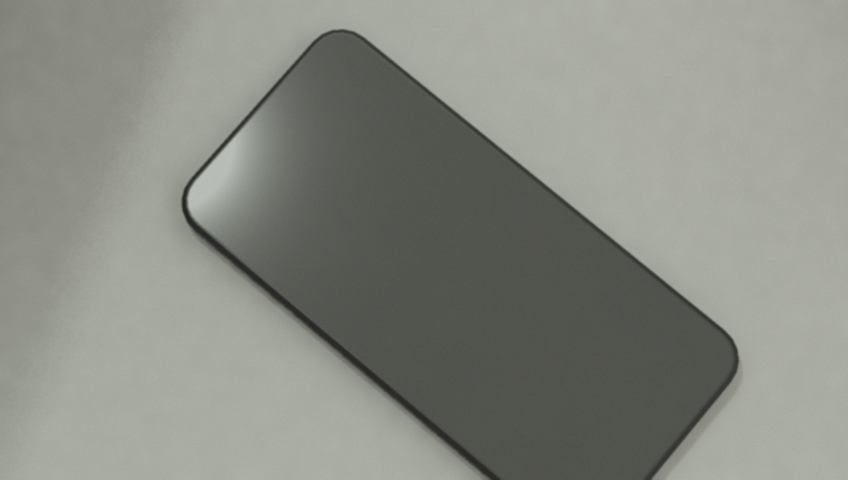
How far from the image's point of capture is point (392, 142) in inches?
22.00

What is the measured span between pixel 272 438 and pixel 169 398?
1.17 inches

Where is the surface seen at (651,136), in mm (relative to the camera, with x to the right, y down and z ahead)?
(63, -28, 568)

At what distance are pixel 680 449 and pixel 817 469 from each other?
3.7cm

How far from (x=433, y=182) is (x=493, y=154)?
1.8cm

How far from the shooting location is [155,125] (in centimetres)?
56.8

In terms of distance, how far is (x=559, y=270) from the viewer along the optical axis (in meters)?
0.551

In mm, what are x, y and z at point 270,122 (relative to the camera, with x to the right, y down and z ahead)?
(-42, -32, 560)

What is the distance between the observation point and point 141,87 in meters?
0.571

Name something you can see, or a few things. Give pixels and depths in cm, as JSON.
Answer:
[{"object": "phone", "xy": [456, 275], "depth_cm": 55.1}]

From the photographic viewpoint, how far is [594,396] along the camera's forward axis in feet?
1.786

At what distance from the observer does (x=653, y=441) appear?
542mm

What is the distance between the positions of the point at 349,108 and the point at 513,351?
0.262 feet

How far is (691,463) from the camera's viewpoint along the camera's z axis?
21.61 inches

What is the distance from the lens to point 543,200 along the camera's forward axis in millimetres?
555
